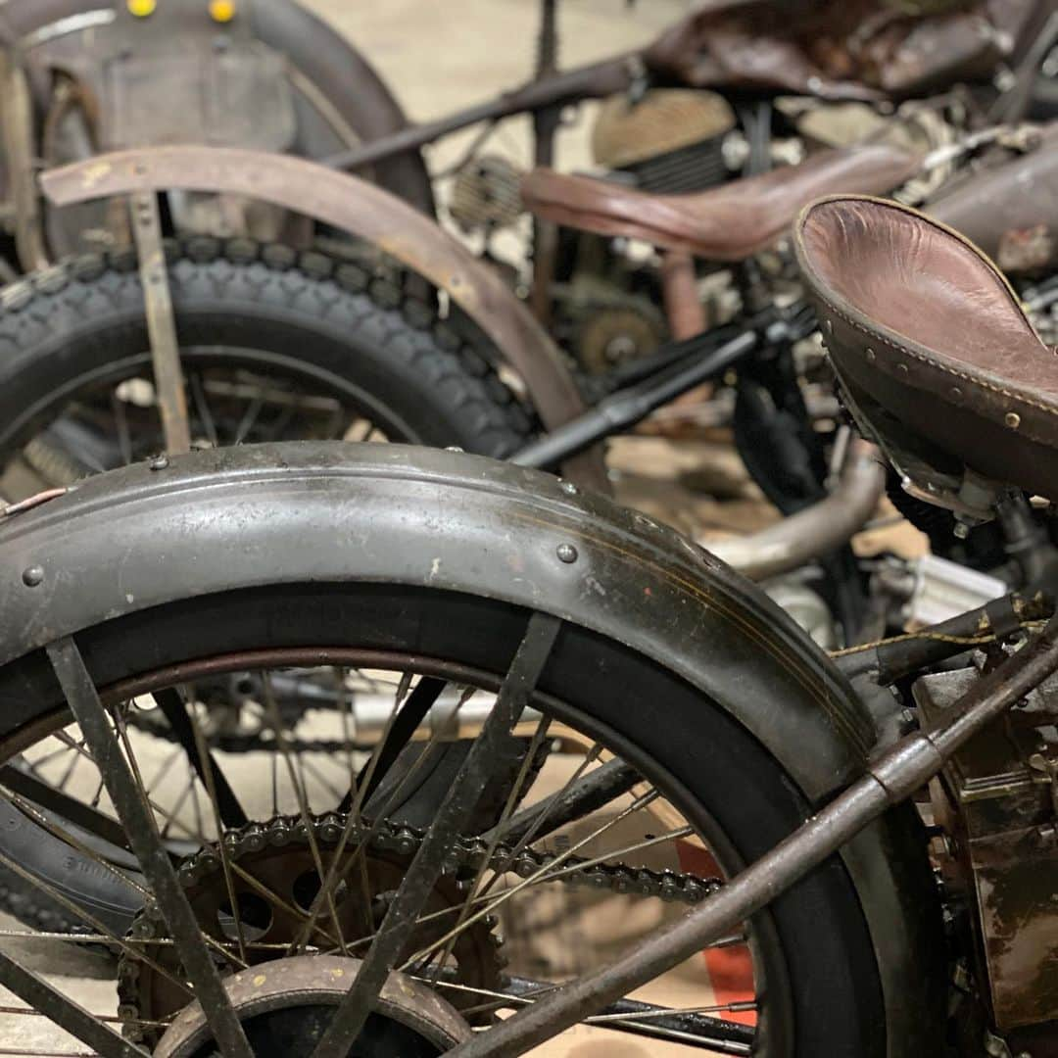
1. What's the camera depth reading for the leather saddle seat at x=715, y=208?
6.8 feet from the camera.
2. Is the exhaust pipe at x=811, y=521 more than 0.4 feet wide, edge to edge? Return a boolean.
False
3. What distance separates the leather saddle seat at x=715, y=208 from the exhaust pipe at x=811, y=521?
They're about 1.1 feet apart.
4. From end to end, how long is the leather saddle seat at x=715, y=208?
Around 1.3 feet, longest side.
